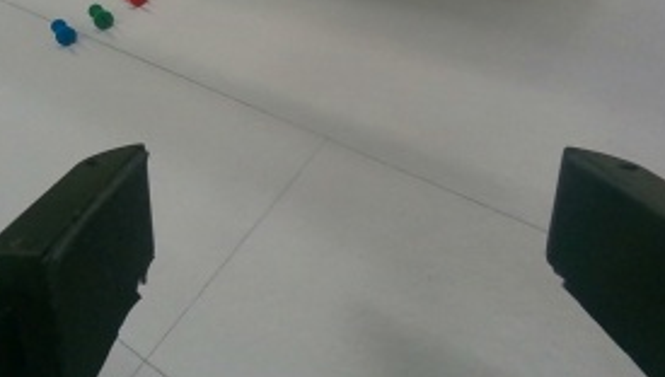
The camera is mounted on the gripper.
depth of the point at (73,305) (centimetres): 6.8
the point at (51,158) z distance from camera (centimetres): 19.5
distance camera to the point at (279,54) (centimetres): 22.1
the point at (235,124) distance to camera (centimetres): 19.9
